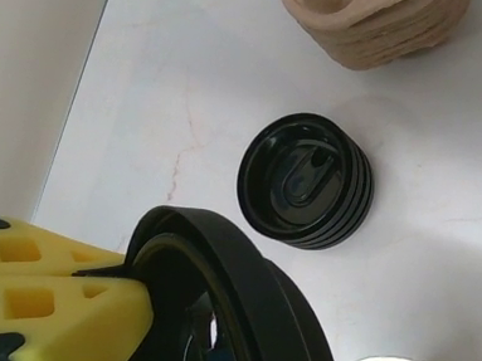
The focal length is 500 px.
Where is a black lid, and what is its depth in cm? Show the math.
Position in the image: (305, 185)
Opposite edges: (256, 137), (351, 232)
Apparent span = √((351 - 256)² + (232 - 137)²) = 134 px
Actual span ≈ 9.6 cm
Distance from the camera = focal length × actual span / apparent span = 500 × 9.6 / 134 = 35.8 cm
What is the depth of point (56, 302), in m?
0.110
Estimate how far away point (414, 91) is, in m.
0.361
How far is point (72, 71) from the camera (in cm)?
64.6
